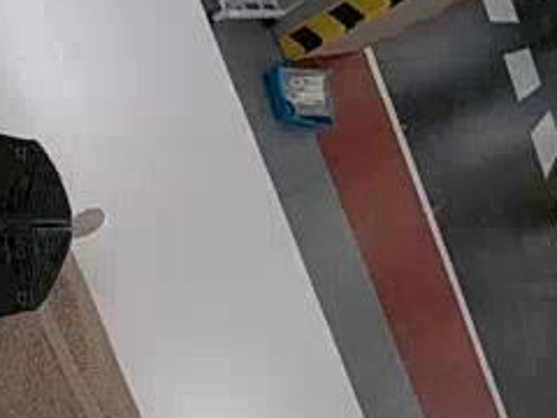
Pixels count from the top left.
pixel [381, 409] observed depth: 1.99 m.
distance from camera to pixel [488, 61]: 5.23 m.
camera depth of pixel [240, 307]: 0.37 m.
